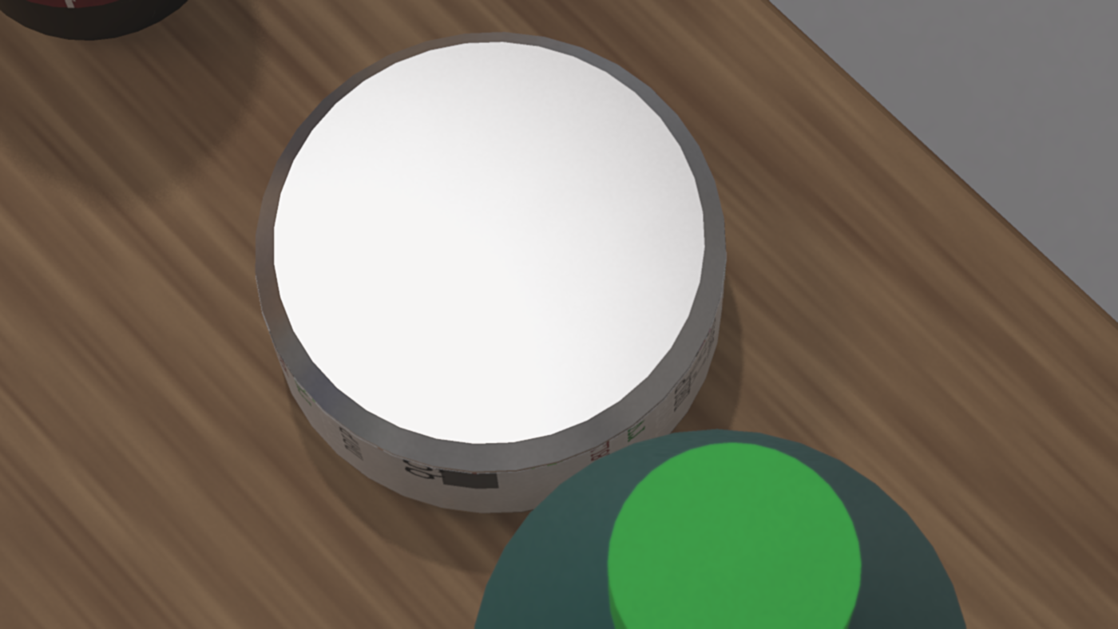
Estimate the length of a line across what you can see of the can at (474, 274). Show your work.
True size ~ 8.5 cm
Edges: (286, 379), (699, 149)
Size in pixels = sqrt((699 - 286)**2 + (379 - 149)**2) = 473 px
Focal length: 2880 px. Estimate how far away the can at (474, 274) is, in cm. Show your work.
Distance from the camera = focal length * true size / size in pixels = 2880 * 8.5 / 473 = 51.8 cm
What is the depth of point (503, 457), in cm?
50.3
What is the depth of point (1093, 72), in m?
1.43
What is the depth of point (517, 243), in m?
0.51
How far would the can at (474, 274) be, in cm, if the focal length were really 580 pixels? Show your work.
Distance from the camera = focal length * true size / size in pixels = 580 * 8.5 / 473 = 10.4 cm
